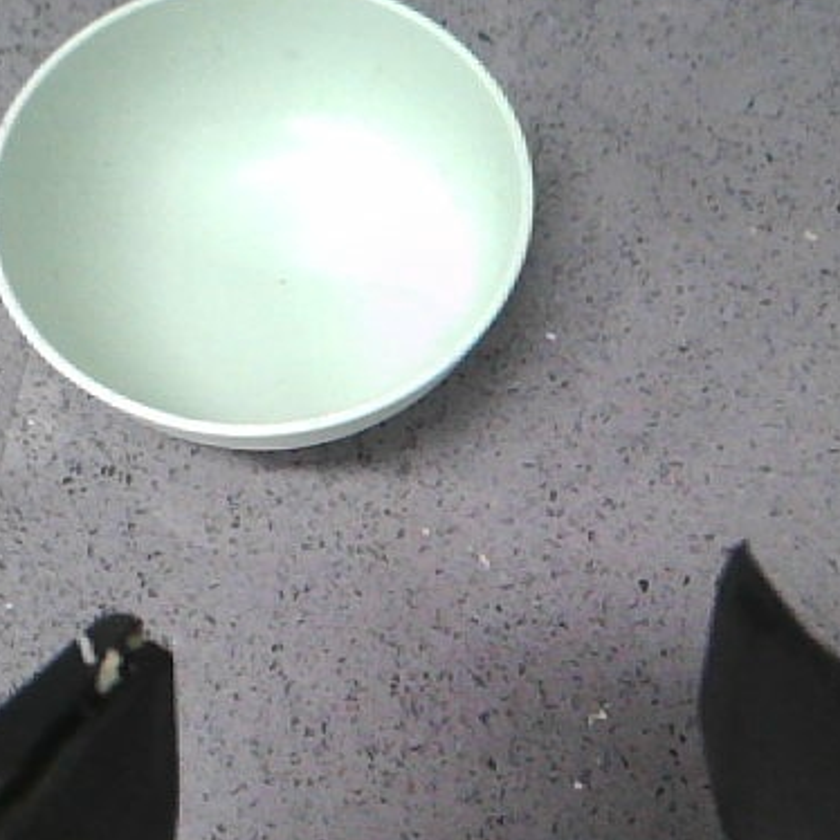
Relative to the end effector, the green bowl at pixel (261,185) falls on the left.
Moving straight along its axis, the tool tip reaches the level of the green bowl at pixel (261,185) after 235 millimeters.
